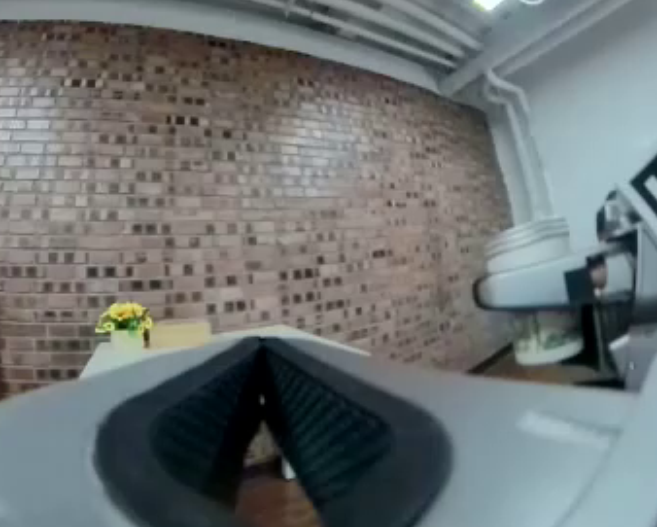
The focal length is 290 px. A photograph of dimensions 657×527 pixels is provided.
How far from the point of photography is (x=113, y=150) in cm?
89.7

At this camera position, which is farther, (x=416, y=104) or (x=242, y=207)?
(x=416, y=104)

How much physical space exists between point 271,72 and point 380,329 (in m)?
1.459

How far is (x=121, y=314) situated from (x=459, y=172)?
2.240m

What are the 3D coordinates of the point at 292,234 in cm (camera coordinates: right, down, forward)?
(-15.9, -13.0, 133.7)

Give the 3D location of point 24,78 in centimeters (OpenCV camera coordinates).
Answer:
(-126.0, -74.5, 63.2)

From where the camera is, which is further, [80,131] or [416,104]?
[416,104]

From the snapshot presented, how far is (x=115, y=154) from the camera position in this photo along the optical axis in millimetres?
903

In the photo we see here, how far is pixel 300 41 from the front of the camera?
141.2 centimetres

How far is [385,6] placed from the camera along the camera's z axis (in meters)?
1.393

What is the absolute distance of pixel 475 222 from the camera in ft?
7.071

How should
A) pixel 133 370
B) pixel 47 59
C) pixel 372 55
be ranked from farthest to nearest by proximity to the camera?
pixel 372 55, pixel 47 59, pixel 133 370

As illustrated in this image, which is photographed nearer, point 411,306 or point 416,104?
point 411,306

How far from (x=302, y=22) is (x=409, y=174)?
1157 millimetres

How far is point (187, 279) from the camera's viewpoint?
107.8 centimetres

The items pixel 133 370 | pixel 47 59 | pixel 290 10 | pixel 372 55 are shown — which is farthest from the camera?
pixel 372 55

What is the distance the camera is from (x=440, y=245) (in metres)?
1.903

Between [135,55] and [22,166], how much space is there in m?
0.733

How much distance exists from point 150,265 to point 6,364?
70.6 centimetres

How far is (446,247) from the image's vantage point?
1.936m

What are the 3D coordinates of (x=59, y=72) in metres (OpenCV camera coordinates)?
(-1.124, -0.792, 0.723)

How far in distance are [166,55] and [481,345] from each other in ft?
8.672

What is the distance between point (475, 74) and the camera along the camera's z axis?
1.882 meters
